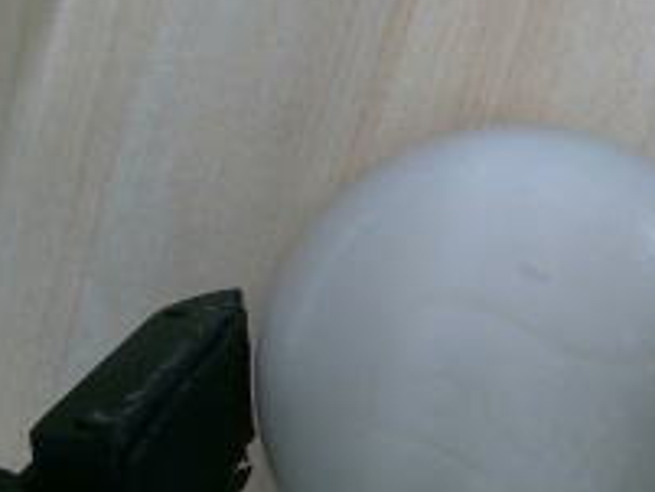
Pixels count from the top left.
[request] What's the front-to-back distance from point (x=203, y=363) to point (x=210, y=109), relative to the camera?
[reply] I'd say 3.9 cm.
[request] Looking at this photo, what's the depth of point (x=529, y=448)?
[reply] 7.9 cm from the camera.
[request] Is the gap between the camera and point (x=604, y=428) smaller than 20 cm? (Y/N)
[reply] Y.
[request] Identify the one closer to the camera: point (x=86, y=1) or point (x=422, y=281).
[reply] Point (x=422, y=281), by the look of it.
